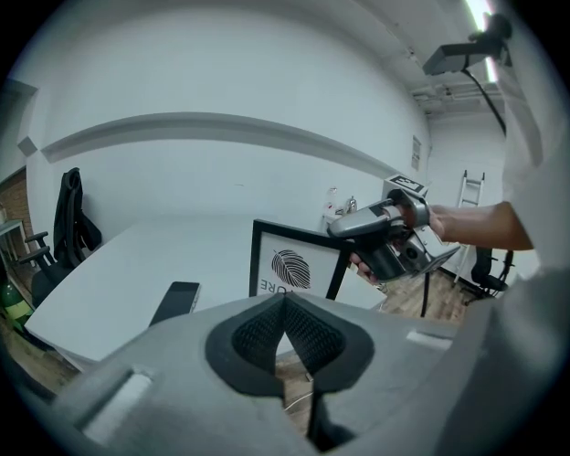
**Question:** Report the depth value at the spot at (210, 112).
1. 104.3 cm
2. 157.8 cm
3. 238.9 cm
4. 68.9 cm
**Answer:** 4. 68.9 cm

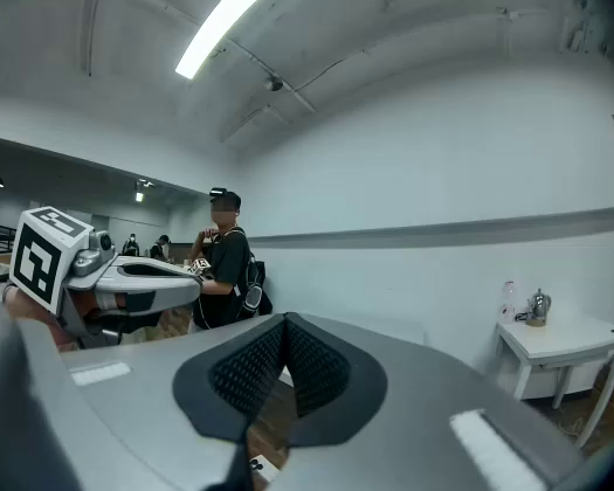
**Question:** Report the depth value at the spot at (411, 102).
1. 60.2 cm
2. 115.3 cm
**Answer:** 2. 115.3 cm

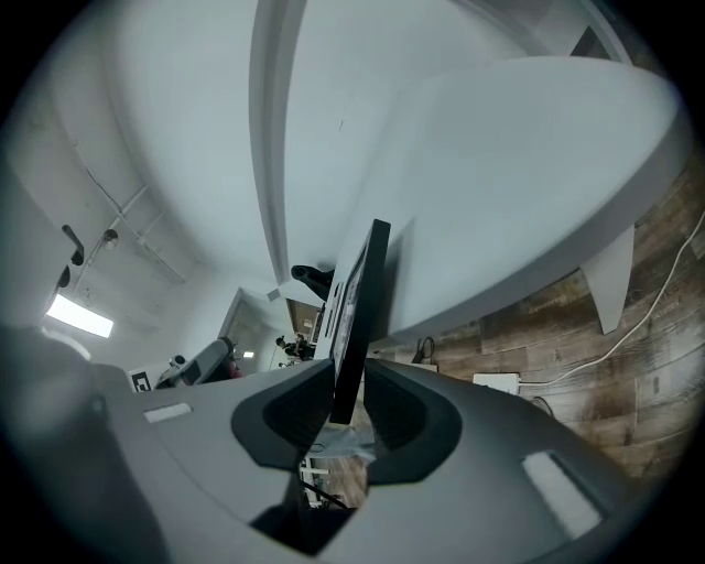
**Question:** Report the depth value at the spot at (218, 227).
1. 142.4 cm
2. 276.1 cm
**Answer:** 1. 142.4 cm

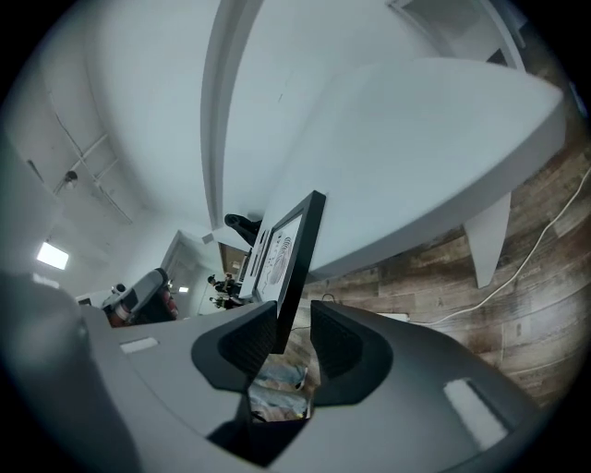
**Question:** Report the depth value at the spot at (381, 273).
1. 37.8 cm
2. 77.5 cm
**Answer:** 2. 77.5 cm

